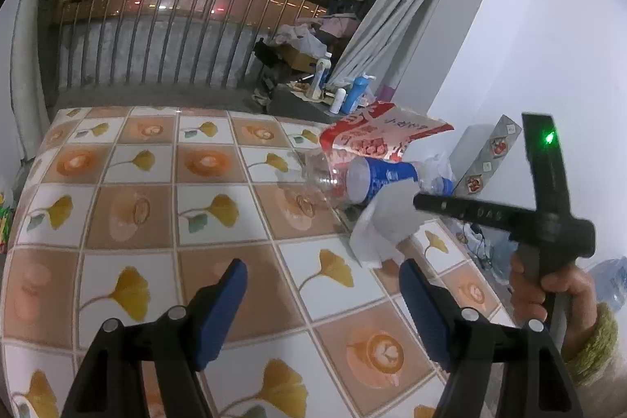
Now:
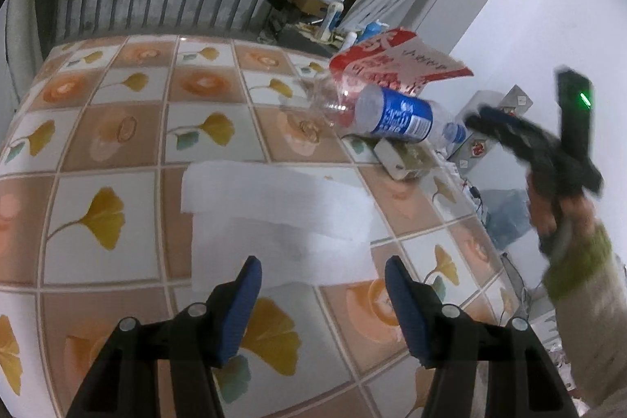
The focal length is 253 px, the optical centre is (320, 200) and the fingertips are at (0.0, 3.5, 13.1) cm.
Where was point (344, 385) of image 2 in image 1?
out of view
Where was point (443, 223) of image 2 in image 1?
[436, 275]
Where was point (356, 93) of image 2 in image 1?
[346, 164]
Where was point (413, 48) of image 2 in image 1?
[394, 117]
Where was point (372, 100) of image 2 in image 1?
[360, 174]
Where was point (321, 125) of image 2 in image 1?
[316, 199]
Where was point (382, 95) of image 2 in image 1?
[368, 167]
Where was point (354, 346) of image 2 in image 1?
[356, 393]
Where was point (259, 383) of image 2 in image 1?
out of view
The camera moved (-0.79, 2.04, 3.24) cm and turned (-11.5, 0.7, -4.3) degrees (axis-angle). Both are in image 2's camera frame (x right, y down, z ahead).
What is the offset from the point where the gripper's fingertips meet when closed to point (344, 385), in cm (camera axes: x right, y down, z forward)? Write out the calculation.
Same point in image 1: out of view, so can't triangulate
Depth by eye ≈ 13.3 cm
Right of the camera ≈ 1.6 cm
Down from the camera ≈ 12.2 cm
From the fingertips = (right, down, depth) − fingertips = (1.6, 12.2, 13.3) − (0.0, 3.5, 13.1) = (1.6, 8.7, 0.2) cm
Would the fingertips close on that exact spot? no
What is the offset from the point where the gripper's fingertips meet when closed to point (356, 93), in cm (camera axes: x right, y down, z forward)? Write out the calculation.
Same point in image 1: (346, 164)
Lens distortion: too large to triangulate
Depth by eye ≈ 28.3 cm
Right of the camera ≈ 4.4 cm
Down from the camera ≈ -12.9 cm
From the fingertips = (right, down, depth) − fingertips = (4.4, -12.9, 28.3) − (0.0, 3.5, 13.1) = (4.4, -16.4, 15.2) cm
Would the fingertips close on that exact spot? no
